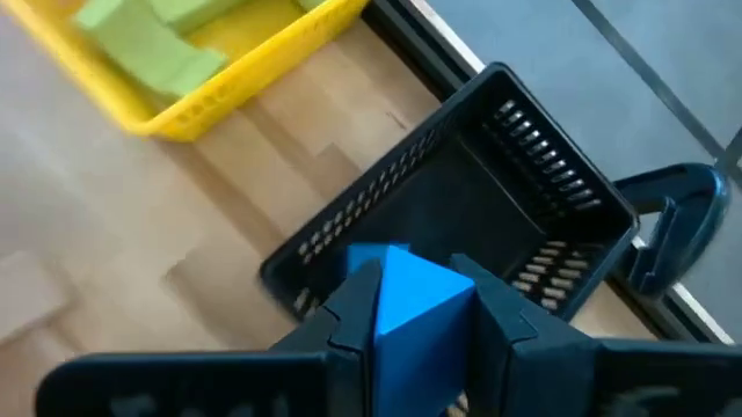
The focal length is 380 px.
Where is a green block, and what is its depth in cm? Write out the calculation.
Pixel: (160, 59)
Edge pixels: (128, 72), (162, 22)
Apparent size = sqrt((162 - 128)^2 + (72 - 22)^2) = 60 px
Actual size: about 3.0 cm
Distance = focal length * actual size / apparent size = 380 * 3.0 / 60 = 19.0 cm
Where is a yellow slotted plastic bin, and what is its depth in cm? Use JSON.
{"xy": [279, 44], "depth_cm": 16.3}
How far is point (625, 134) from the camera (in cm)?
132.4
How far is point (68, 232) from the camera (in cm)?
17.8
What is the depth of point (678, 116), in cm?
139.7
